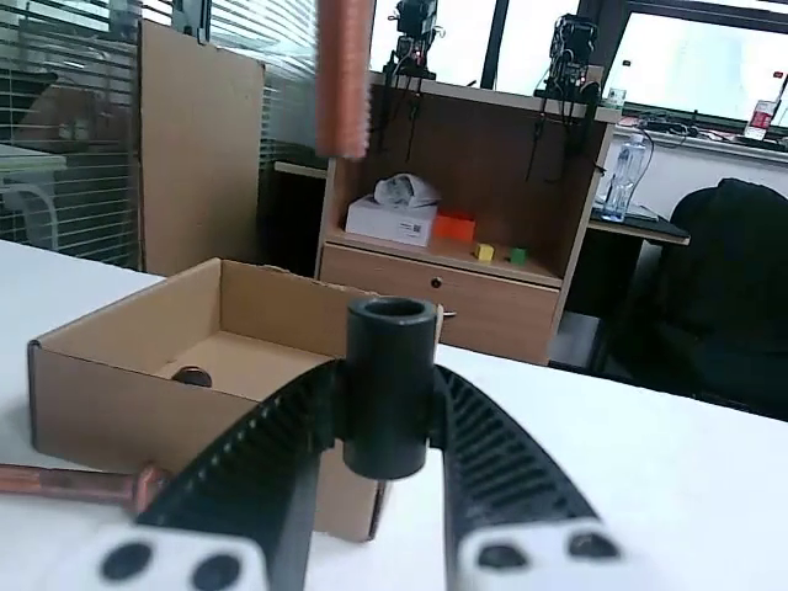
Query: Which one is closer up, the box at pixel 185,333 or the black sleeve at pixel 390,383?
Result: the black sleeve
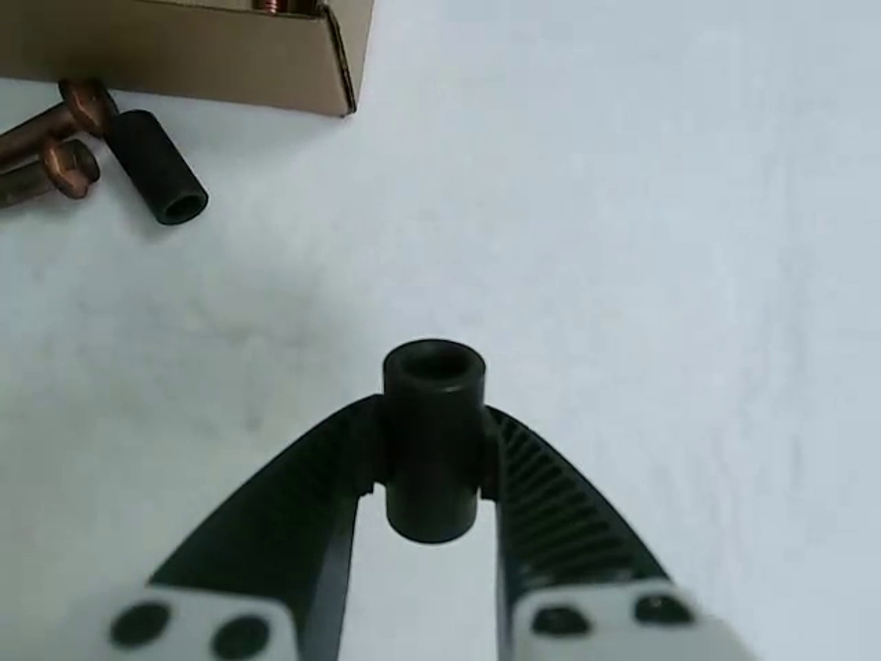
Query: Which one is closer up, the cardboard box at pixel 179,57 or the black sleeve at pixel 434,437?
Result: the black sleeve
